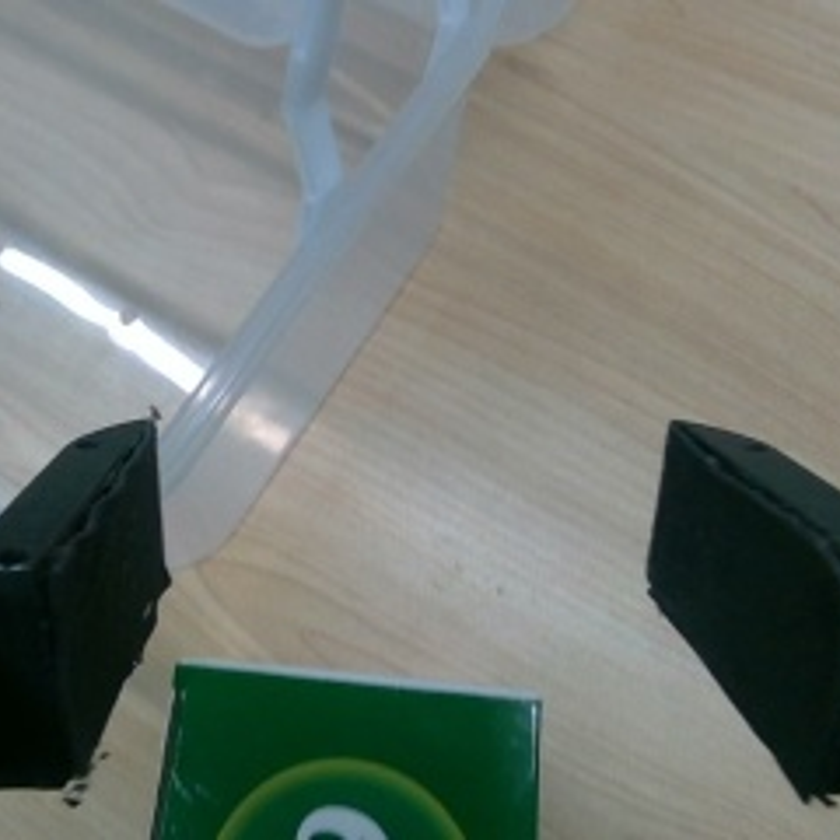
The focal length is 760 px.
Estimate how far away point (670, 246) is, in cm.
26.9
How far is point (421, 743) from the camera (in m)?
0.149
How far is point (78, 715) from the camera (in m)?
0.071
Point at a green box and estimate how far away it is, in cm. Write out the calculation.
Position in the image: (313, 757)
Endpoints: (169, 750), (537, 750)
Span in pixels = 537 - 169 = 368 px
Real span: about 7.2 cm
Depth = focal length * real span / span in pixels = 760 * 7.2 / 368 = 14.9 cm
